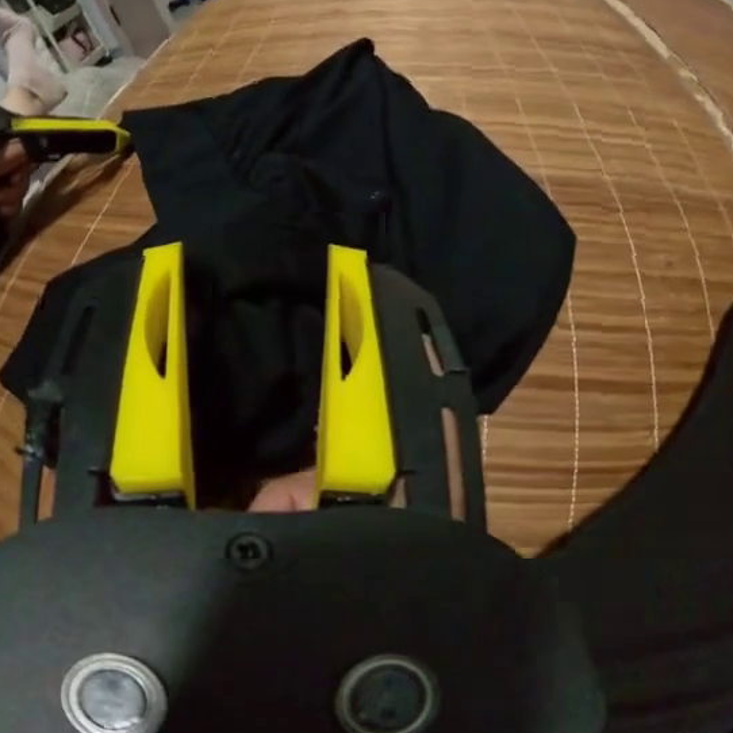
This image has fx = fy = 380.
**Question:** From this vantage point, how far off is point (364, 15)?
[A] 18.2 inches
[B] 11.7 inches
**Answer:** A

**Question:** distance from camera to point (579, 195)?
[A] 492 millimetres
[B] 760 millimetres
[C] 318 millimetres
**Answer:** C

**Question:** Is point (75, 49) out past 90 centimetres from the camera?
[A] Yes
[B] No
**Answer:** A

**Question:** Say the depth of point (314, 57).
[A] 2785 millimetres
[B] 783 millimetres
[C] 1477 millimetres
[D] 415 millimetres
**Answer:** D

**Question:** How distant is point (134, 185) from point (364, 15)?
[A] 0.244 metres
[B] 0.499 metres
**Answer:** B

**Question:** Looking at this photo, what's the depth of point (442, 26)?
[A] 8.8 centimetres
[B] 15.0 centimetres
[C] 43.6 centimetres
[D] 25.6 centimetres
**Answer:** C

